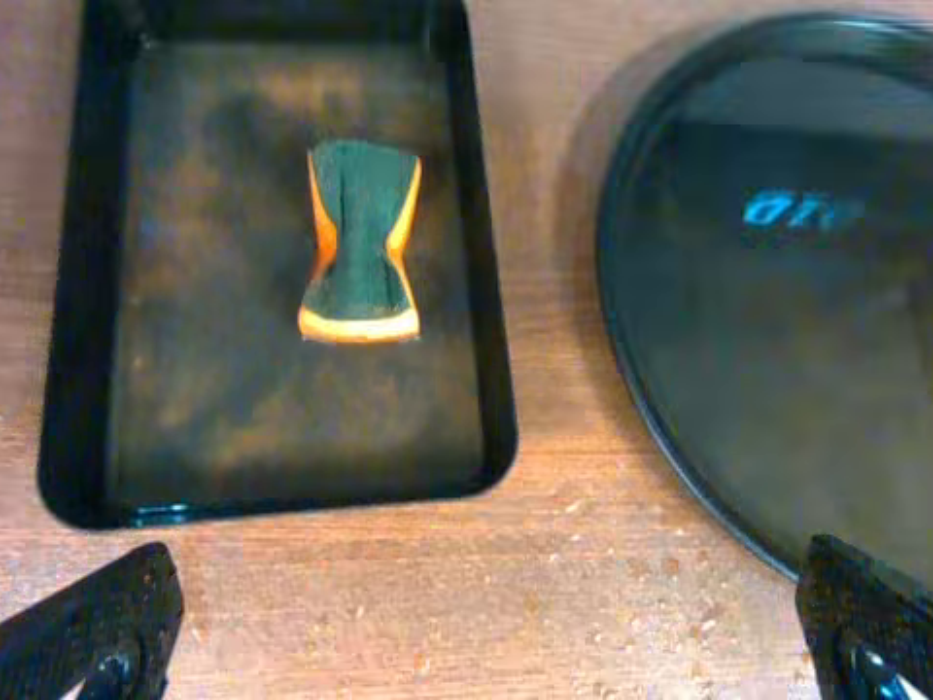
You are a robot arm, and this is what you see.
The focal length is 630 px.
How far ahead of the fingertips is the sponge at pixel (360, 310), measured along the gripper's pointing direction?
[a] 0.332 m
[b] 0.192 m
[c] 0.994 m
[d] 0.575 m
[b]
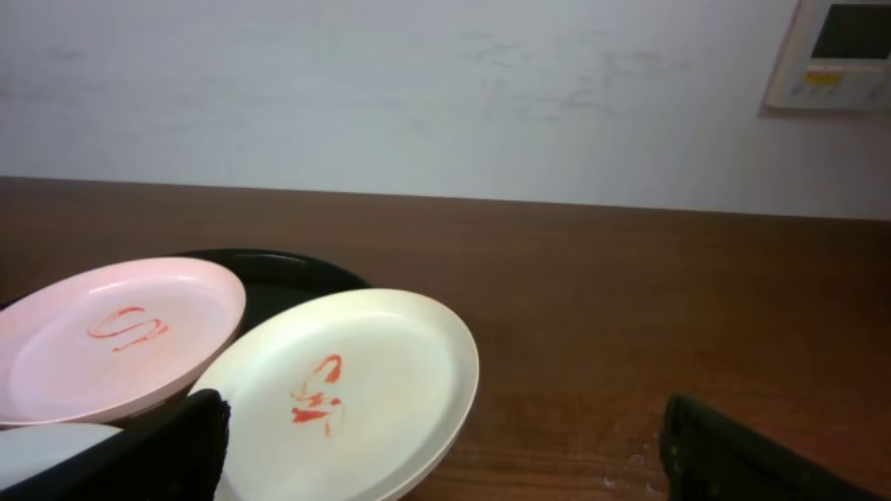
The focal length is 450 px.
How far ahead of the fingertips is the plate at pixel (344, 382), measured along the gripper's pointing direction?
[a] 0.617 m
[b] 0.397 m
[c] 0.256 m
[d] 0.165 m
[d]
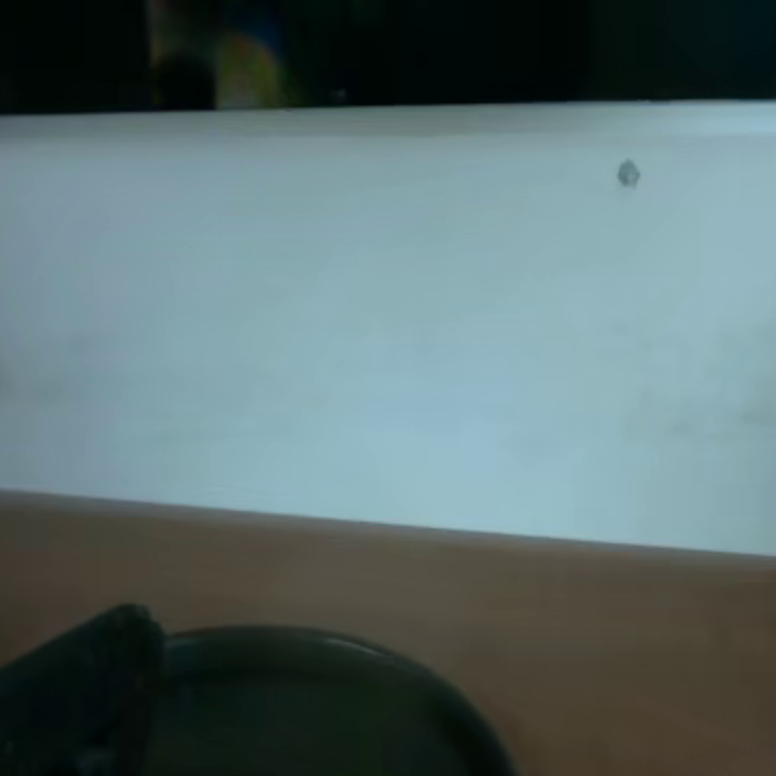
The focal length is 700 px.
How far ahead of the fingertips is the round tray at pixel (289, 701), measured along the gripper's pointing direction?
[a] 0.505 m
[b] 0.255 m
[b]
